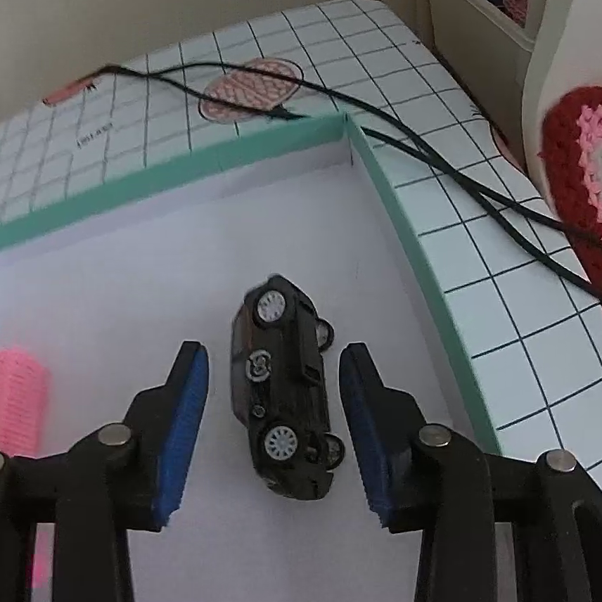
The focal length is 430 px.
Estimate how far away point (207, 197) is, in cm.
21.0
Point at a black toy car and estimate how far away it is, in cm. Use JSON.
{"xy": [279, 396], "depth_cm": 12.1}
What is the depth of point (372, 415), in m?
0.083
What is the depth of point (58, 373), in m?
0.176
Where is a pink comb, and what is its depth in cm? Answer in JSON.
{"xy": [17, 383], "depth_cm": 15.5}
